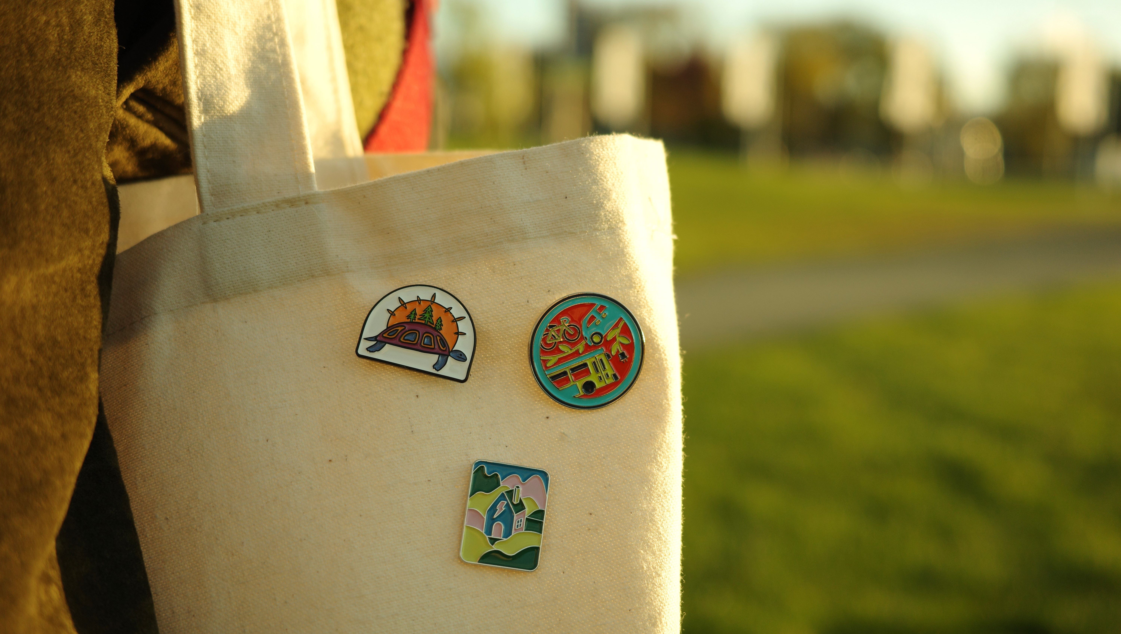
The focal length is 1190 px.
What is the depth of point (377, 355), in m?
0.31
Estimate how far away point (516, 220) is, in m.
0.32
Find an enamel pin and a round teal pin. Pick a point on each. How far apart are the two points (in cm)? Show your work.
Enamel pin: pixel (420, 333), depth ≈ 31.0 cm
Round teal pin: pixel (586, 351), depth ≈ 31.7 cm
Difference across the image ≈ 4.4 cm
Depth difference = 31.7 - 31.0 = 0.7 cm
Total distance = √(difference across the image² + depth difference²) = √(4.4² + 0.7²) = 4.5 cm
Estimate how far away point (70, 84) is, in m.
0.27
